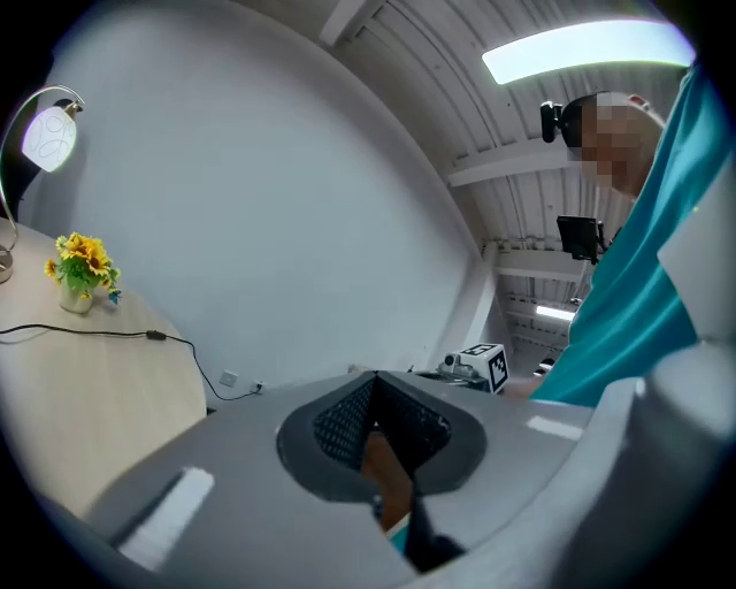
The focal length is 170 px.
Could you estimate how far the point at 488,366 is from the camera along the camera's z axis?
9.15 inches

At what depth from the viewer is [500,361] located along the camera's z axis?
0.812 ft

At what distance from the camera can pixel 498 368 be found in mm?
241

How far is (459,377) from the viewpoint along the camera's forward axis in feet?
0.80

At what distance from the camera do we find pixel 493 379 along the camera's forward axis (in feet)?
0.76
